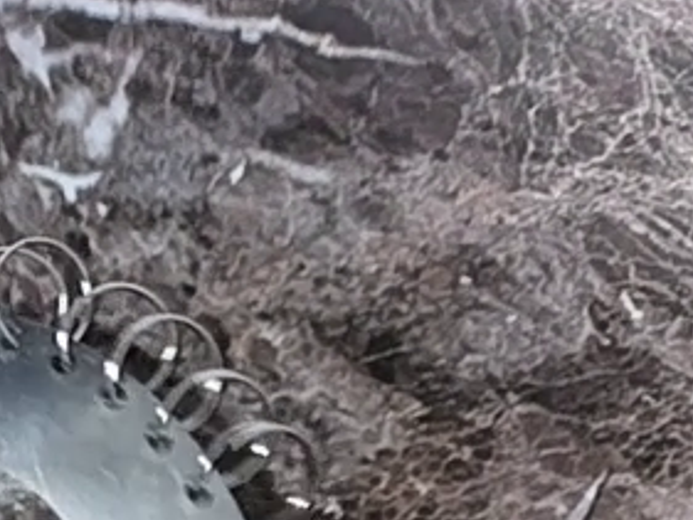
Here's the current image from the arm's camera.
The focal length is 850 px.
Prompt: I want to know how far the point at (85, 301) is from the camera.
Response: 16.1 centimetres

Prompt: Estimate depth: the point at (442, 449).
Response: 15.4 centimetres

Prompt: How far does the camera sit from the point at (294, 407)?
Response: 15.6 centimetres

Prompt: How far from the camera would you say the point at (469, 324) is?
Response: 16.3 centimetres

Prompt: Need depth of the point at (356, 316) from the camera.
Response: 16.3 centimetres

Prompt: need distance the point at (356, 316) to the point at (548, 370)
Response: 3.9 centimetres

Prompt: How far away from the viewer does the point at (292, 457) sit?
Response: 15.2 centimetres

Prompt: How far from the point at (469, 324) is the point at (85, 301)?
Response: 7.5 centimetres

